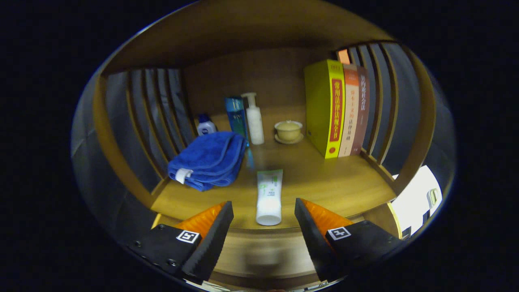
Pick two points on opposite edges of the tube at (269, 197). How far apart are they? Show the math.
Physical span ≈ 3.7 cm
Opposite edges: (257, 197), (281, 197)
Span in the image = 281 - 257 = 24 px
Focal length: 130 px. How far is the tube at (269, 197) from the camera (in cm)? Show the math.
Distance from the camera = focal length × physical span / span in the image = 130 × 3.7 / 24 = 20.0 cm
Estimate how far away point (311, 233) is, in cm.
7.8
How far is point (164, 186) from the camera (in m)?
0.264
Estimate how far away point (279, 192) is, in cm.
20.6
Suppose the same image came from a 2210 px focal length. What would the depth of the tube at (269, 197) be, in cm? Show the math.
Distance from the camera = focal length × physical span / span in the image = 2210 × 3.7 / 24 = 340.7 cm
